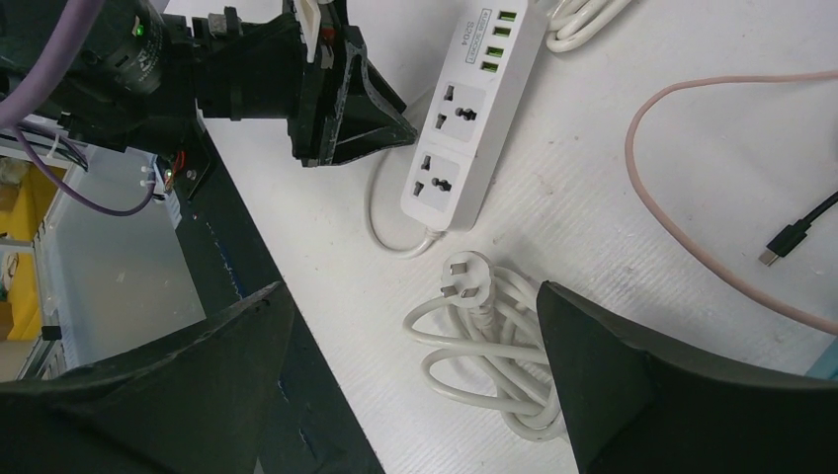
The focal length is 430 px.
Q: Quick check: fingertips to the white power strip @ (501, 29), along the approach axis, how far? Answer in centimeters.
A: about 18.9 centimetres
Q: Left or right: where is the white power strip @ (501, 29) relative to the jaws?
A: right
